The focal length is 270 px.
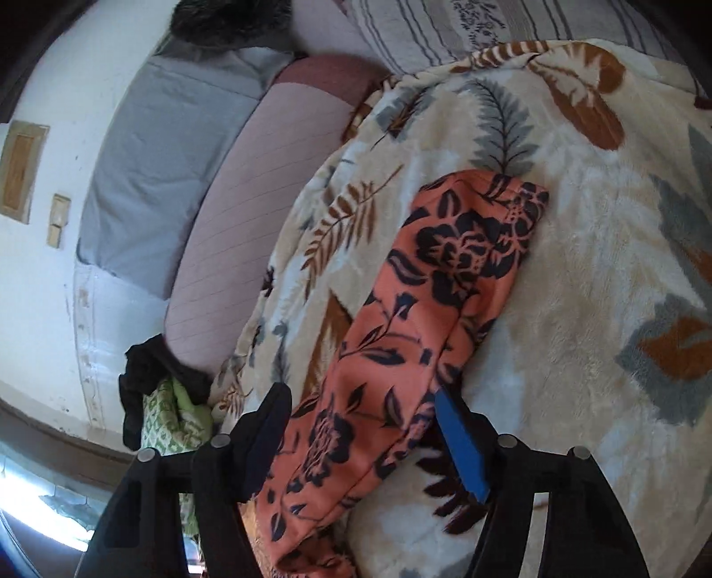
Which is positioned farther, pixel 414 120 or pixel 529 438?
pixel 414 120

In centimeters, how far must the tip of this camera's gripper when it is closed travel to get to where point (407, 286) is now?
6.7

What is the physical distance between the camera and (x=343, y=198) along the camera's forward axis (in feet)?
1.113

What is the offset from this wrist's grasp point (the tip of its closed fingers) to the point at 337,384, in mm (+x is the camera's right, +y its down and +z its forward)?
(-17, 13, 58)

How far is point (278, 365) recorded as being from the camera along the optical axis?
364 millimetres

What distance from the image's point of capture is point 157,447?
18.19 inches

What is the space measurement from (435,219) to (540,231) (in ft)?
0.227

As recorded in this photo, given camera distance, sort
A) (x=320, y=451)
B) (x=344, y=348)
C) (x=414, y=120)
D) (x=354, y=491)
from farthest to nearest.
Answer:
(x=414, y=120)
(x=344, y=348)
(x=320, y=451)
(x=354, y=491)

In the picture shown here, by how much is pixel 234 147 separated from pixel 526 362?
1.800 ft

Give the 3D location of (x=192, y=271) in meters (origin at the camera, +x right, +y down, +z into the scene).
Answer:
(-0.334, -0.083, 0.464)

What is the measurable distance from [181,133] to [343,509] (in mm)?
664

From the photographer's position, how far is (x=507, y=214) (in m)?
0.146

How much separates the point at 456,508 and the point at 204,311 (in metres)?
0.521

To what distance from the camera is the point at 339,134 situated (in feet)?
1.212

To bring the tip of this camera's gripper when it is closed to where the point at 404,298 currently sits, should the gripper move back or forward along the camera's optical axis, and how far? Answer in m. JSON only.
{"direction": "forward", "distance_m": 0.036}

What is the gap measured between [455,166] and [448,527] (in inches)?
10.87

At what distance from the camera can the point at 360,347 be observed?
19.4 centimetres

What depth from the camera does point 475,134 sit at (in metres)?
0.194

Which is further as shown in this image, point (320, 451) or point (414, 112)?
point (414, 112)

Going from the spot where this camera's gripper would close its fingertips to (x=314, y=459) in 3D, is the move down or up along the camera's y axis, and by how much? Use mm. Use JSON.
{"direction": "down", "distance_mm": 66}

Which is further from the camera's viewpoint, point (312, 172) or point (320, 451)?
point (312, 172)

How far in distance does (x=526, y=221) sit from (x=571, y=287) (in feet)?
0.162

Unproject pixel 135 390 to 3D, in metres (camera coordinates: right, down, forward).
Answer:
(-0.622, 0.211, 0.541)

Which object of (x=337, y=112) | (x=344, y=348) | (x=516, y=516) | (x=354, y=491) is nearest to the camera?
(x=516, y=516)

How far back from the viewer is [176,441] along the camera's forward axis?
0.452 meters

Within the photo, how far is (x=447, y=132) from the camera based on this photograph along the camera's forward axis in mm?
219

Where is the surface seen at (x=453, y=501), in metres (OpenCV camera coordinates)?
(0.057, 0.115, 0.132)
